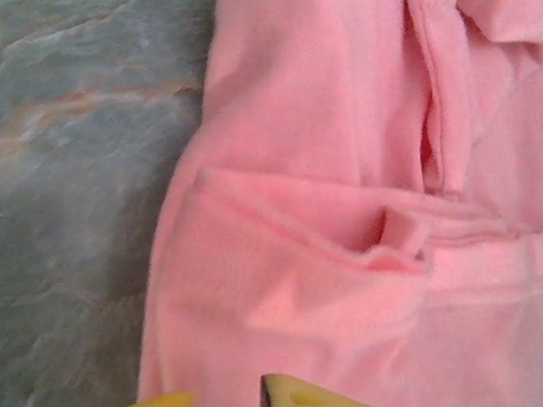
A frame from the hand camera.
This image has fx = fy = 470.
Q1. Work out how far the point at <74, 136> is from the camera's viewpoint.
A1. 114 millimetres.

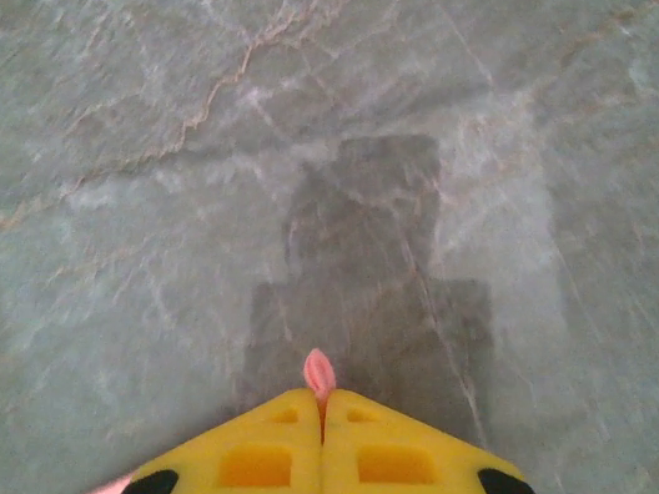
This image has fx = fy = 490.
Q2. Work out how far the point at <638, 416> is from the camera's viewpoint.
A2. 104 millimetres.

